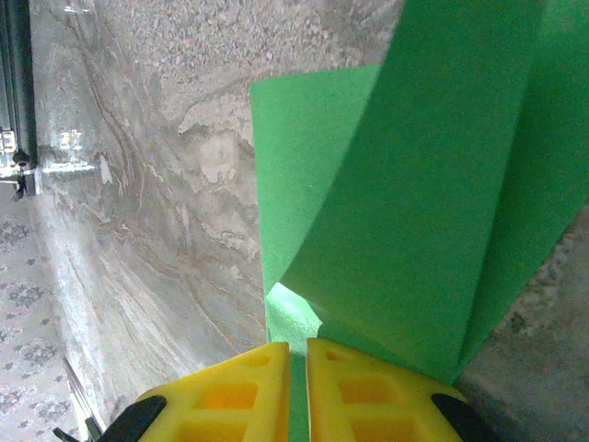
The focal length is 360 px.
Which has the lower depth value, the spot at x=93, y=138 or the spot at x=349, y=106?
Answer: spot at x=349, y=106
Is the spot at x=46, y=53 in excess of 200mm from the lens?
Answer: Yes.
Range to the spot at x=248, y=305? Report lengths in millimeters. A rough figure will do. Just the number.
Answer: 119
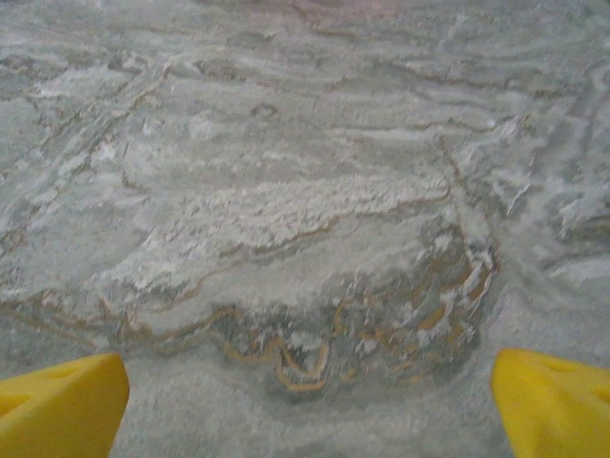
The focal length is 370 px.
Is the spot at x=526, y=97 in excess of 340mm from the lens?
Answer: No.
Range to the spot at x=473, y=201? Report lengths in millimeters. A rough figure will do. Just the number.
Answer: 172
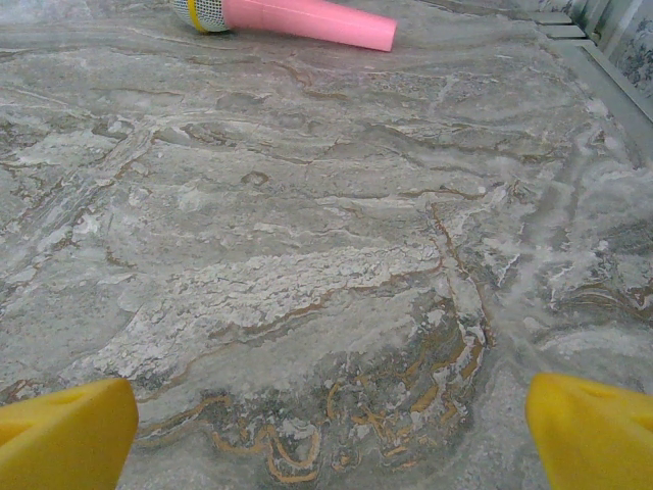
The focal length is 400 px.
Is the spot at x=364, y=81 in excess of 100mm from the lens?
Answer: Yes.
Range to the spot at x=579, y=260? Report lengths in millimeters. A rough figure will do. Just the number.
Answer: 190
